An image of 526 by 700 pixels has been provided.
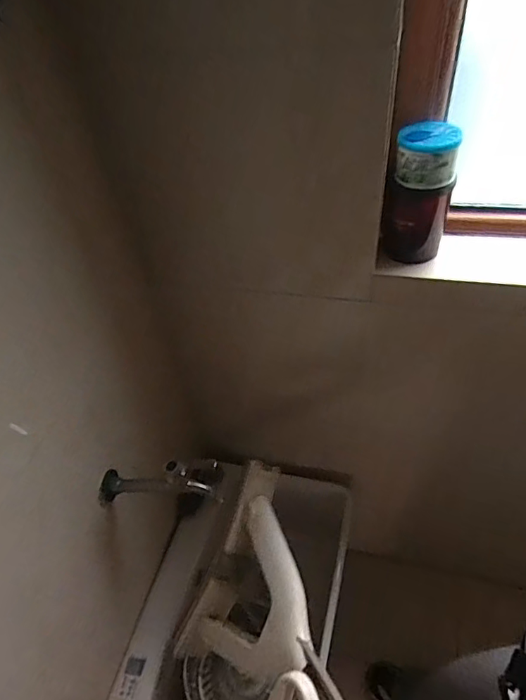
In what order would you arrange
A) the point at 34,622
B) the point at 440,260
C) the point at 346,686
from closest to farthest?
the point at 440,260, the point at 34,622, the point at 346,686

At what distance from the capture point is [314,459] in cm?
98.9

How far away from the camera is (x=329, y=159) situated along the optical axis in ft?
1.878

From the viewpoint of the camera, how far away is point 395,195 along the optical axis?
0.564m

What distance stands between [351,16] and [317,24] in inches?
1.44

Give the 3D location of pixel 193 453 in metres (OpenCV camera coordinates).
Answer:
(-0.154, 0.231, 1.042)

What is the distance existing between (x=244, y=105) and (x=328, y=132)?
0.103 meters

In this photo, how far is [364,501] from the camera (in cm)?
105.7

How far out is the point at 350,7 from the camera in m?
0.407

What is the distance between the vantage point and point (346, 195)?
595mm

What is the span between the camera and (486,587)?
3.976 ft

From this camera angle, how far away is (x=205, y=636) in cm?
71.5

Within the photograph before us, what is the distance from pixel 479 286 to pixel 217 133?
382 millimetres

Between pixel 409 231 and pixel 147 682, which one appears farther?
pixel 147 682

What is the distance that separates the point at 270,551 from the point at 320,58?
60.5 centimetres

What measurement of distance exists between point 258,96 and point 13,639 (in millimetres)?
942

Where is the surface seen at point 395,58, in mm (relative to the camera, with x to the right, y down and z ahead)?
(128, -283, 454)

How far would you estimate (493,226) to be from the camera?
2.121 feet

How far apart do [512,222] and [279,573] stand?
1.876ft

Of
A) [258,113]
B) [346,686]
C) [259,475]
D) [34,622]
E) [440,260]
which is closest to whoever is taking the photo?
[258,113]

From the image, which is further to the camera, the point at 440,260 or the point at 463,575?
the point at 463,575

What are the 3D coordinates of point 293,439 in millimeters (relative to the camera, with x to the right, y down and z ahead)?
(61, 182, 952)

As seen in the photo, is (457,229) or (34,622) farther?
(34,622)
